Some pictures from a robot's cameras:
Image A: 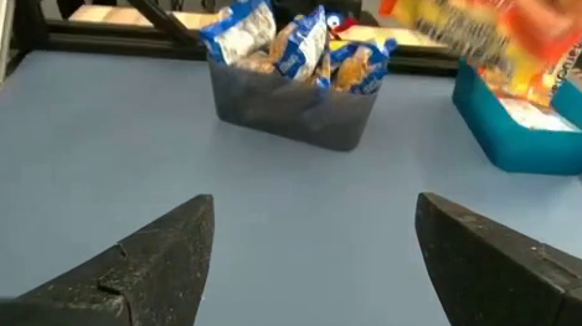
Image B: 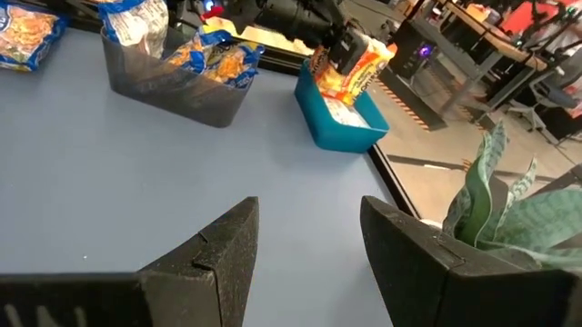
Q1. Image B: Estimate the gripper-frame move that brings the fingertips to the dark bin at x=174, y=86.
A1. Left: 0.162 m, then up: 0.012 m, then forward: 0.306 m.

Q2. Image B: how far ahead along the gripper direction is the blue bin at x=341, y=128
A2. 0.364 m.

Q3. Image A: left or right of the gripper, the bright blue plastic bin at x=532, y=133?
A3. Right.

